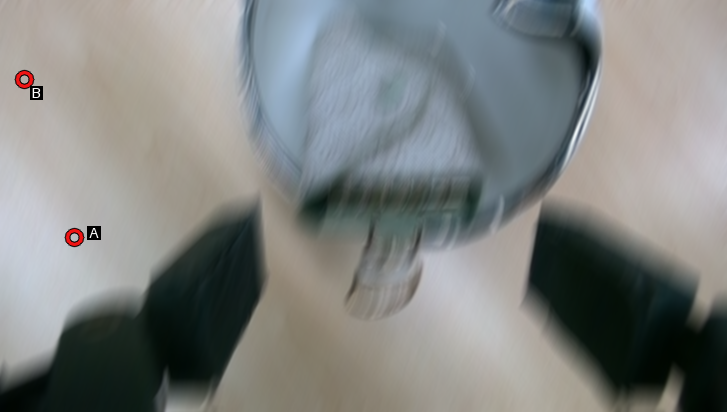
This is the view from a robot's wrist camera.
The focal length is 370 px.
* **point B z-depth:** 198 mm
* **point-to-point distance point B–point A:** 88 mm
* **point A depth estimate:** 200 mm
